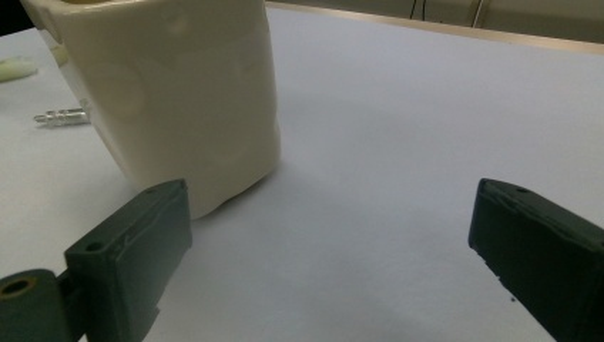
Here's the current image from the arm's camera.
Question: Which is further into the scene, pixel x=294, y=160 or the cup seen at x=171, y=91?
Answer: pixel x=294, y=160

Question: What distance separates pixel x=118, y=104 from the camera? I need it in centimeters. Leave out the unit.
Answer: 11.1

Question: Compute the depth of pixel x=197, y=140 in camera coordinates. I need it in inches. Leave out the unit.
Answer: 5.3

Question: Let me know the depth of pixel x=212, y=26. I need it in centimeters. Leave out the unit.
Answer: 11.5

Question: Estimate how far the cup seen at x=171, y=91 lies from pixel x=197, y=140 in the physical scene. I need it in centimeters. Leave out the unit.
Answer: 2.5

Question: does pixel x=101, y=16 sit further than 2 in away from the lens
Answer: Yes

